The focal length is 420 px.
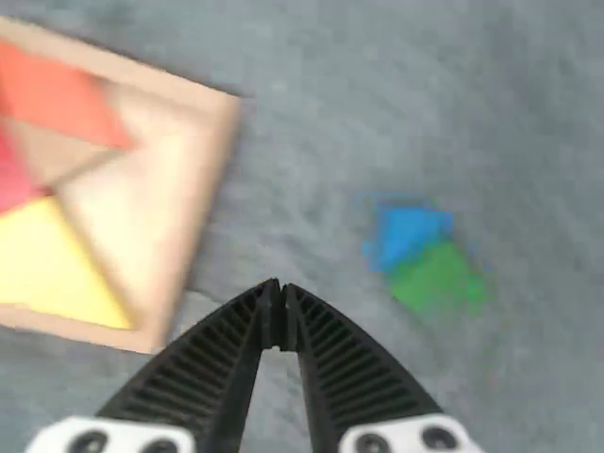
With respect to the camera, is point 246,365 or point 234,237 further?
point 234,237

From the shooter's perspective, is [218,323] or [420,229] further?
[420,229]

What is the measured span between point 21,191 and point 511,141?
22.3cm

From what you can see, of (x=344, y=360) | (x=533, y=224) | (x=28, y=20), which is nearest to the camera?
(x=344, y=360)

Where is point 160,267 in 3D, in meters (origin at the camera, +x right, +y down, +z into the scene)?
(-0.070, 0.019, 0.197)

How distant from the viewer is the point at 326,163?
0.200m

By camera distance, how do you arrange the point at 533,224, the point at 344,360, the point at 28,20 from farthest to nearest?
the point at 533,224
the point at 28,20
the point at 344,360

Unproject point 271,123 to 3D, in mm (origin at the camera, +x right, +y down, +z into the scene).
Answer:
(-18, -47, 194)

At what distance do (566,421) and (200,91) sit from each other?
259 mm

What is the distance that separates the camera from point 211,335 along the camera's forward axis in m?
0.104

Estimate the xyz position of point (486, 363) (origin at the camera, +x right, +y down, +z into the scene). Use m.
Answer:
(0.093, 0.073, 0.227)

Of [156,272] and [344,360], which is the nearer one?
[344,360]

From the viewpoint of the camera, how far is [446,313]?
0.721ft

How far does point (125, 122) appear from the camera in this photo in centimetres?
18.4

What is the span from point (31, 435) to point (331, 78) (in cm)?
22.3

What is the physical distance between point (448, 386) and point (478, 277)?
6.1cm

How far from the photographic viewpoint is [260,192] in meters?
0.199

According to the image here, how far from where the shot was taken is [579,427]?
24.0cm

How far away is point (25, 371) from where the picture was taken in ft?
0.656

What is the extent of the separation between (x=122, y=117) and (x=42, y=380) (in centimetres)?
13.0

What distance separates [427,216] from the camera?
20.4 centimetres

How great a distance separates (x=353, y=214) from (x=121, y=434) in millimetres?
149

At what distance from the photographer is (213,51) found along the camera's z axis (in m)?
0.187
